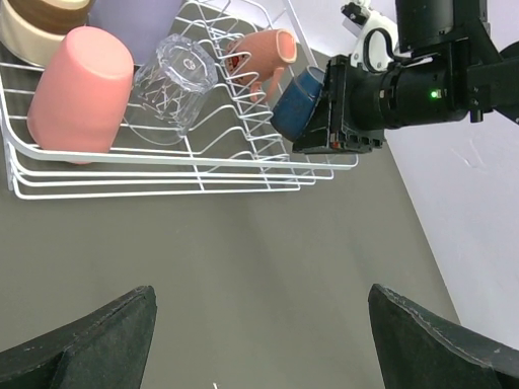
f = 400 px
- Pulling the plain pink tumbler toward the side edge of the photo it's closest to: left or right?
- left
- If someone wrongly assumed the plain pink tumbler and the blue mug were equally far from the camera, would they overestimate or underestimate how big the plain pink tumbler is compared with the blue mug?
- overestimate
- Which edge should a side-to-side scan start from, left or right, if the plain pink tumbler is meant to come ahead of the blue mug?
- left
